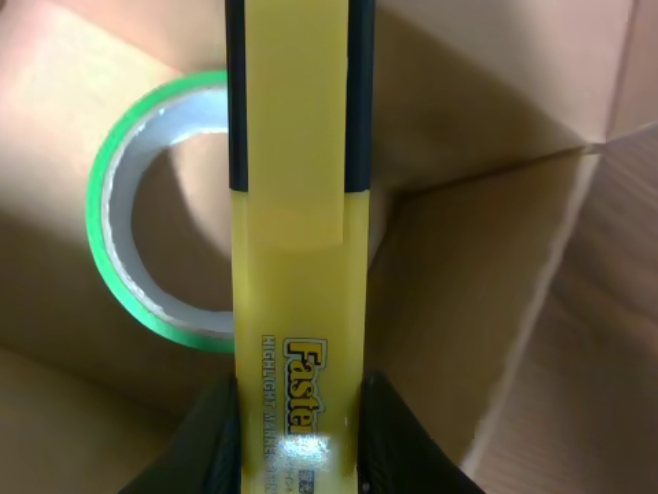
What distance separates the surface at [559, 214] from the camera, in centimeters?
It's roughly 11.7 cm from the lens.
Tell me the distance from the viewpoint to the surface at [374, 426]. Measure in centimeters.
Depth: 7.0 cm.
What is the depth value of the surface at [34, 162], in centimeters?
Roughly 16.3 cm.
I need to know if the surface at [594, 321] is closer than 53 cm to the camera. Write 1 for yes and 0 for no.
1
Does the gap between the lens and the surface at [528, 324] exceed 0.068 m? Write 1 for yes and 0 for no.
1
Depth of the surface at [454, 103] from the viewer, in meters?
0.127 m.
